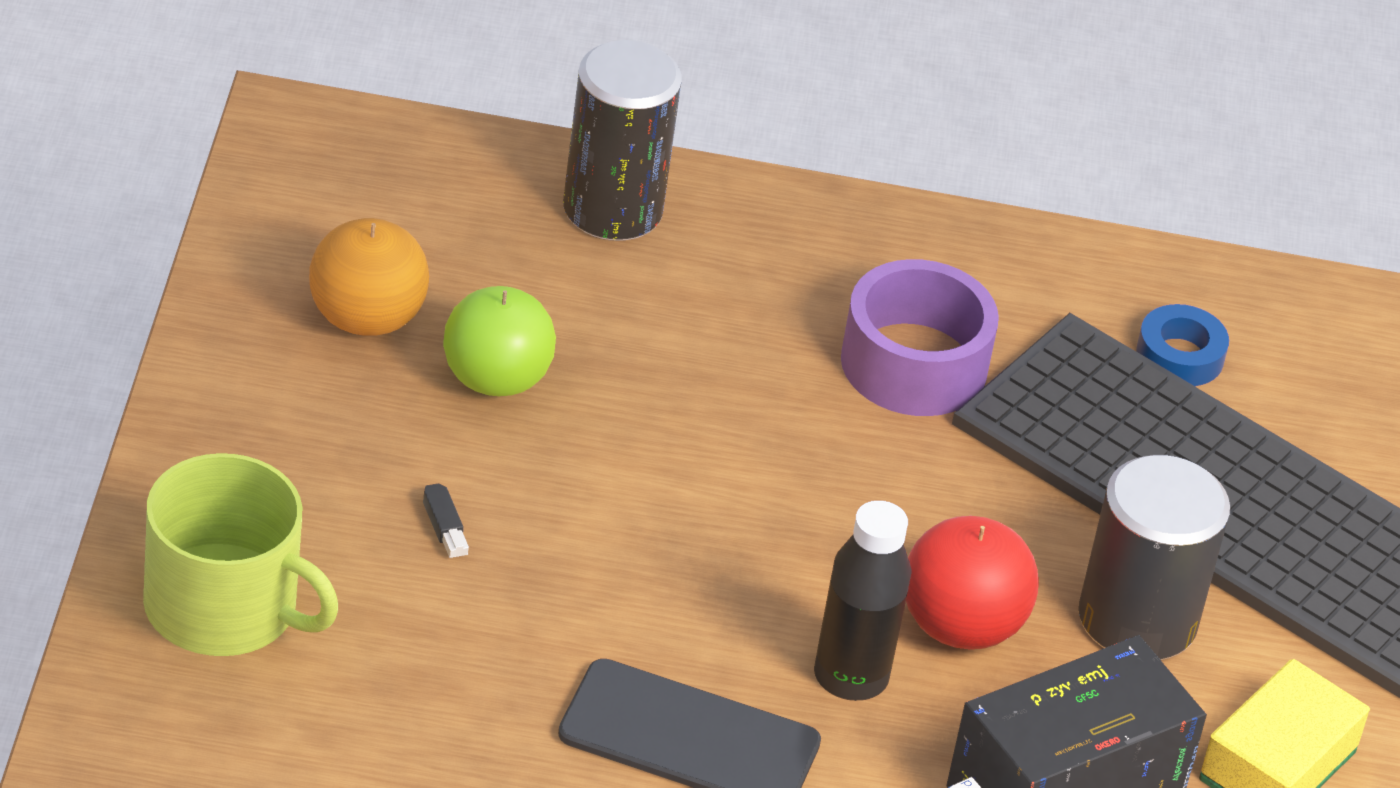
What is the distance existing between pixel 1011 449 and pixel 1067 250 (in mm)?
210

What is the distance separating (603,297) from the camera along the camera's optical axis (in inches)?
117.11

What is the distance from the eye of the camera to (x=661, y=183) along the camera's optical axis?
9.826 feet

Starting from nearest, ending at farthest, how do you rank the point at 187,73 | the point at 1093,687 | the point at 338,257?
1. the point at 1093,687
2. the point at 338,257
3. the point at 187,73

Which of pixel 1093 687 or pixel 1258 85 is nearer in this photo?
pixel 1093 687

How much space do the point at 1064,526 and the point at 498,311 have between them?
0.376 m

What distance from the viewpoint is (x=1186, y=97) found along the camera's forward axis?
434.7 centimetres

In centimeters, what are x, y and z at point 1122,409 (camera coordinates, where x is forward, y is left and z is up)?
(292.8, -26.8, -1.0)

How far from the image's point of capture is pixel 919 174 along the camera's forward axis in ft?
13.863

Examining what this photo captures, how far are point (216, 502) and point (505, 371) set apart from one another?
0.214m

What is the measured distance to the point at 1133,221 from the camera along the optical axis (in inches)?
165.79

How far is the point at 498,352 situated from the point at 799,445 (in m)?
0.200

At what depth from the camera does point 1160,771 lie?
268.3 centimetres

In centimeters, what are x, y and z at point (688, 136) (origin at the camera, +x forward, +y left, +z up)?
(422.8, 1.1, 23.6)

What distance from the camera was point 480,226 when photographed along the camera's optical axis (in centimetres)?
301.0

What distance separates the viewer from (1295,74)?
14.401 ft

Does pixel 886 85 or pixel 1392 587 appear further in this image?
pixel 886 85

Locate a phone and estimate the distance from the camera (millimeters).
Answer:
[685,731], 2703 millimeters
